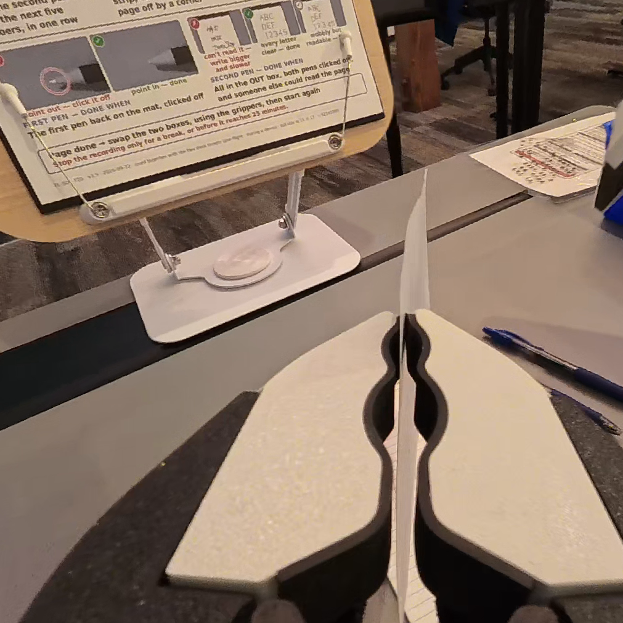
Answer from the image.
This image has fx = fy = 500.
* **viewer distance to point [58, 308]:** 60cm.
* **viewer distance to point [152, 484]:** 8cm.
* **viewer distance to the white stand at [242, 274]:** 55cm.
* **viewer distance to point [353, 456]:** 8cm.
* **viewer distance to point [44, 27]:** 40cm.
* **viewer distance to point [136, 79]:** 42cm.
